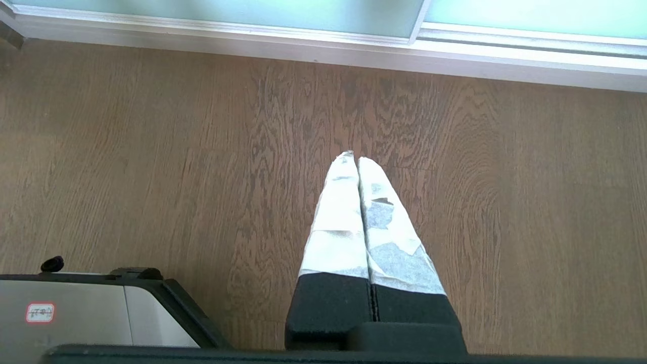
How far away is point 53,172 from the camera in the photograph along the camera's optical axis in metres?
0.649

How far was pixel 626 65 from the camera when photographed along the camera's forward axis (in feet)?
2.043

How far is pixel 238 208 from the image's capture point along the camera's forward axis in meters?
0.637

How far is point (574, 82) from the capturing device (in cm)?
68.0

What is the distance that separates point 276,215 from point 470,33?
491 millimetres

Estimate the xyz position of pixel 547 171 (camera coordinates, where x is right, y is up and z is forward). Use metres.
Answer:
(0.450, 0.024, 0.659)

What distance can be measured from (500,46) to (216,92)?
57.1cm

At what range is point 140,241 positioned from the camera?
24.53 inches

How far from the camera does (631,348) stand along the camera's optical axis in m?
0.606

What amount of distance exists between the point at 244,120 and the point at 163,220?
255mm

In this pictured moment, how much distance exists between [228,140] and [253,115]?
2.84 inches

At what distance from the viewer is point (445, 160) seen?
658 mm

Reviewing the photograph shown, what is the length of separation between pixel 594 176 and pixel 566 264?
193 millimetres

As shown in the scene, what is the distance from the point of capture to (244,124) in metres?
0.671

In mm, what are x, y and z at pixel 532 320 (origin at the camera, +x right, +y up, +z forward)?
(387, -258, 608)

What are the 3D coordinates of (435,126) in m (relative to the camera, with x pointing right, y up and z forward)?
(0.226, 0.118, 0.672)

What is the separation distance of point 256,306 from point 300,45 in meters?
0.516

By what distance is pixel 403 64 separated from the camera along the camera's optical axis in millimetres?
682
